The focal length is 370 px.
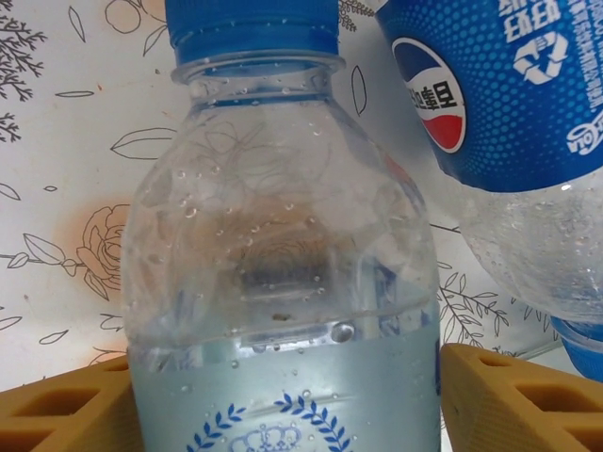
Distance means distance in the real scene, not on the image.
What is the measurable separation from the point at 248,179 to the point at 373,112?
5.8 centimetres

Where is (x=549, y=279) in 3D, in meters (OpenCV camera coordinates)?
(0.054, 0.011, 0.079)

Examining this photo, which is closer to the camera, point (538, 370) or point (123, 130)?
point (538, 370)

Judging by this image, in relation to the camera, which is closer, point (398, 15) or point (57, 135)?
point (398, 15)

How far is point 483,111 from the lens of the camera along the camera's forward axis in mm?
66

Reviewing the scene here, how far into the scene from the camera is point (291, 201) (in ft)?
0.198

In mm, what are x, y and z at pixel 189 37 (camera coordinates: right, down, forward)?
(-19, -34, 65)

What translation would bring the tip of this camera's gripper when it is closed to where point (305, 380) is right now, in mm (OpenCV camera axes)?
(-1, -11, -37)

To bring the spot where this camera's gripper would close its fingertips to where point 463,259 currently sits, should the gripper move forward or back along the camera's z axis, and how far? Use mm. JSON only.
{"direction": "forward", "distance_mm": 24}

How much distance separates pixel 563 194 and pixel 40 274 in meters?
0.127

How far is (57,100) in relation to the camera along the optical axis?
0.094m

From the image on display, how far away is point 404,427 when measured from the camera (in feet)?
0.205

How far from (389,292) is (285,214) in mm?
21

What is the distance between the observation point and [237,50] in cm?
6.4

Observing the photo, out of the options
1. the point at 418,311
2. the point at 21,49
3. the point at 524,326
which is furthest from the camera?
the point at 524,326

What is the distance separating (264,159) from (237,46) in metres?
0.020

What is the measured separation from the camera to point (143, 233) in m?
0.065

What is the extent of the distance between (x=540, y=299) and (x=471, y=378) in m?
0.028

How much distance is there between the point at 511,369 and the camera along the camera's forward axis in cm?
7.4

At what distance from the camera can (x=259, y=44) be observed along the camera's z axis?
2.52 inches

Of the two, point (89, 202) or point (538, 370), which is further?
point (89, 202)

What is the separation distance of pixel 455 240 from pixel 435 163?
0.025m

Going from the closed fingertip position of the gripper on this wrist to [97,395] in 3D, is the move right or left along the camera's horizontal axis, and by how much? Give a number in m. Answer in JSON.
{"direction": "left", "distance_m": 0.039}

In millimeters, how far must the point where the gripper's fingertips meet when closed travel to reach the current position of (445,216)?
61

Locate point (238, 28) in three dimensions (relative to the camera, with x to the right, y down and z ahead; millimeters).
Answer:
(-10, -34, 63)

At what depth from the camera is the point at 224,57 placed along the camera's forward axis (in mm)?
65

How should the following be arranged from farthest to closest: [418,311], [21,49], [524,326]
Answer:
[524,326] → [21,49] → [418,311]
